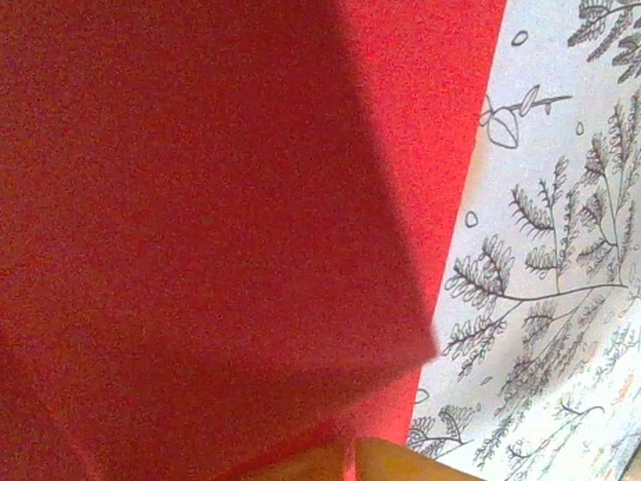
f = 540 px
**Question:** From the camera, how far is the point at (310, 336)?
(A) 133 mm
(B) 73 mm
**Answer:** B

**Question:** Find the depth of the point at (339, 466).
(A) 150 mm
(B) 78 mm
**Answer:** B

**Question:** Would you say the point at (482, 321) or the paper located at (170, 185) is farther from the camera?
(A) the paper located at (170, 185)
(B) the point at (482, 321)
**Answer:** B

